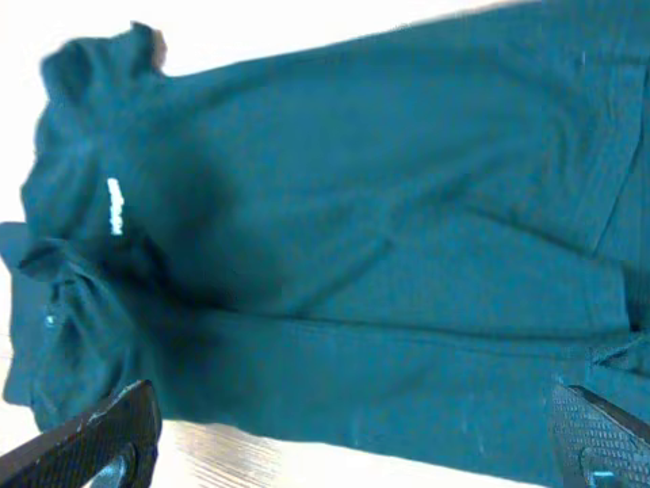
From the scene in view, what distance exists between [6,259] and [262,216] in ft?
1.047

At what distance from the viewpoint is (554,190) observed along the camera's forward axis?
262 mm

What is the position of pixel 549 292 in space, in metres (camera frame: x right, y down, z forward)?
(0.140, 0.030, 0.263)

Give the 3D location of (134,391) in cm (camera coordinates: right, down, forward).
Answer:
(-3.6, 2.8, 8.8)

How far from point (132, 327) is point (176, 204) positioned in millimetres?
118

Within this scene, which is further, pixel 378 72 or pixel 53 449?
pixel 378 72

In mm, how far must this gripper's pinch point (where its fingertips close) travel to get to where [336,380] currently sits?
246

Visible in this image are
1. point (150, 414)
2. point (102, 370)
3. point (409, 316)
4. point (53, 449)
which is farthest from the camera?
point (102, 370)

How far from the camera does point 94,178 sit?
443 mm

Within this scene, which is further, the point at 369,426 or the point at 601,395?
the point at 369,426

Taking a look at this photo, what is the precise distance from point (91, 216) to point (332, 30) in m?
0.294

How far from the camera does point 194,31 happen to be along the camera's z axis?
0.394 meters

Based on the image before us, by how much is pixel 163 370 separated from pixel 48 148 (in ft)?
0.849

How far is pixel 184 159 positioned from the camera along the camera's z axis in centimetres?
39.7

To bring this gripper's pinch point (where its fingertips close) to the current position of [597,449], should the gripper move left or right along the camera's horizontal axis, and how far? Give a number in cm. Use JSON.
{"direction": "right", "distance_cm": 4.0}

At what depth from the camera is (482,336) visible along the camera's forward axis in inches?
11.11

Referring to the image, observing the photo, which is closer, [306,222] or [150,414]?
[150,414]

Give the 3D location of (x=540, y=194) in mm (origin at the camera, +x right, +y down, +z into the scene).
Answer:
(136, -31, 265)

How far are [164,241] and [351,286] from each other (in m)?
0.184

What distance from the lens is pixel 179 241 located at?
39.8cm

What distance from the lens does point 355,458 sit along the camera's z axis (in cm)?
32.5

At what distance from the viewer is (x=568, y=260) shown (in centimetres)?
25.7

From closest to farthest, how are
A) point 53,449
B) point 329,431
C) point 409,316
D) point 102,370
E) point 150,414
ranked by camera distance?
point 53,449 < point 150,414 < point 409,316 < point 329,431 < point 102,370

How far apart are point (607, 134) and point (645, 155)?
2.4 centimetres

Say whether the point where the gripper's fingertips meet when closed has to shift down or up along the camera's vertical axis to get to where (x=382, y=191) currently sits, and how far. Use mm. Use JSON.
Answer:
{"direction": "up", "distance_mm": 72}

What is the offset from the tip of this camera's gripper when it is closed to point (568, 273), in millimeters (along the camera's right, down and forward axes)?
(141, -17, 162)

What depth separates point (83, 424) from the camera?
74 millimetres
